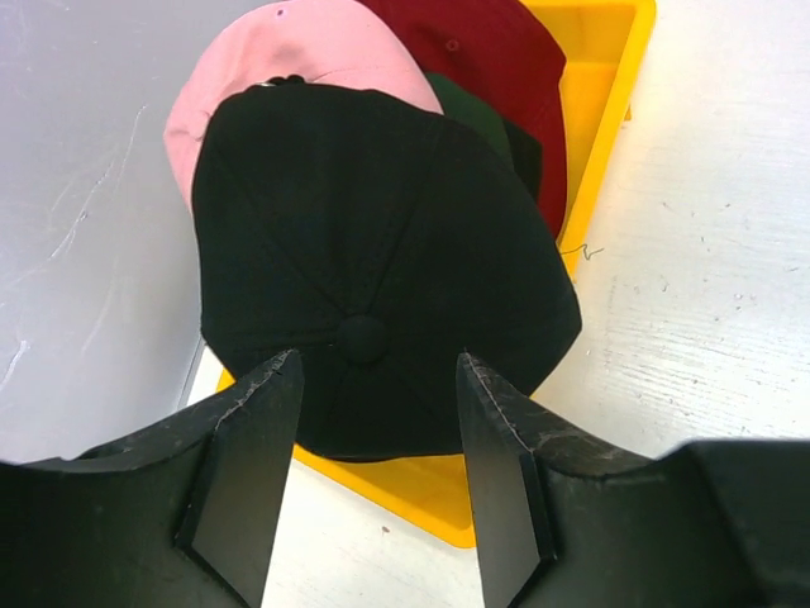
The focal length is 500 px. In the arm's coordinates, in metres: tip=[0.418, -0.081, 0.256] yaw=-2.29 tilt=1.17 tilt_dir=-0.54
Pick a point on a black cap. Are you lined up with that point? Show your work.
Black cap: pixel (372, 241)
Going straight down, the gripper lands at: (410, 374)
Error right in the image ≈ -0.006 m
Error up in the image ≈ 0.043 m
Image right, in the arm's axes = (cos(yaw), sin(yaw)) = (cos(-2.29), sin(-2.29)) = (-0.659, -0.752)
Image up, in the arm's axes = (-sin(yaw), cos(yaw)) = (0.752, -0.659)
Move = error right × image right + error up × image up = -0.006 × (-0.659, -0.752) + 0.043 × (0.752, -0.659) = (0.036, -0.024) m
Target = tip + move = (0.418, -0.081) + (0.036, -0.024) = (0.454, -0.105) m
Length of the move = √(0.036² + (-0.024)²) = 0.043 m
Lined up (within 0.02 m)? 0.043 ≥ 0.02, so no
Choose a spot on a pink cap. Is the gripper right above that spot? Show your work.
Pink cap: pixel (336, 43)
Going straight down, the gripper lands at: (410, 374)
Error right in the image ≈ -0.043 m
Error up in the image ≈ 0.164 m
Image right, in the arm's axes = (cos(yaw), sin(yaw)) = (cos(-2.29), sin(-2.29)) = (-0.659, -0.752)
Image up, in the arm's axes = (-sin(yaw), cos(yaw)) = (0.752, -0.659)
Move = error right × image right + error up × image up = -0.043 × (-0.659, -0.752) + 0.164 × (0.752, -0.659) = (0.152, -0.076) m
Target = tip + move = (0.418, -0.081) + (0.152, -0.076) = (0.570, -0.157) m
Length of the move = √(0.152² + (-0.076)²) = 0.170 m
Lined up (within 0.02 m)? 0.170 ≥ 0.02, so no
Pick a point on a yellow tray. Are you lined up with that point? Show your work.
Yellow tray: pixel (603, 34)
Going straight down, the gripper lands at: (410, 374)
Error right in the image ≈ 0.081 m
Error up in the image ≈ 0.253 m
Image right, in the arm's axes = (cos(yaw), sin(yaw)) = (cos(-2.29), sin(-2.29)) = (-0.659, -0.752)
Image up, in the arm's axes = (-sin(yaw), cos(yaw)) = (0.752, -0.659)
Move = error right × image right + error up × image up = 0.081 × (-0.659, -0.752) + 0.253 × (0.752, -0.659) = (0.137, -0.228) m
Target = tip + move = (0.418, -0.081) + (0.137, -0.228) = (0.555, -0.309) m
Length of the move = √(0.137² + (-0.228)²) = 0.266 m
Lined up (within 0.02 m)? 0.266 ≥ 0.02, so no
